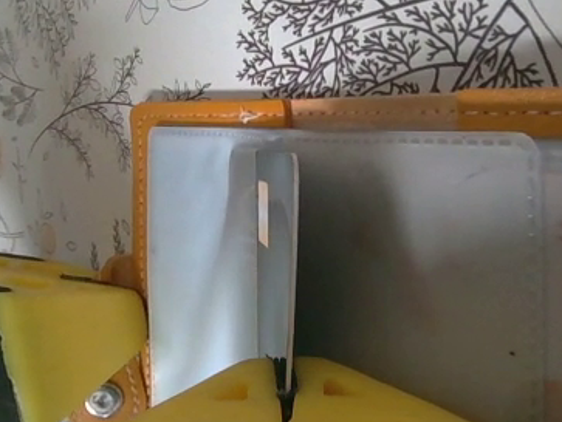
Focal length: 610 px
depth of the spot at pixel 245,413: 7.5cm
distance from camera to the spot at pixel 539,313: 8.1cm
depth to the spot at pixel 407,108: 9.8cm
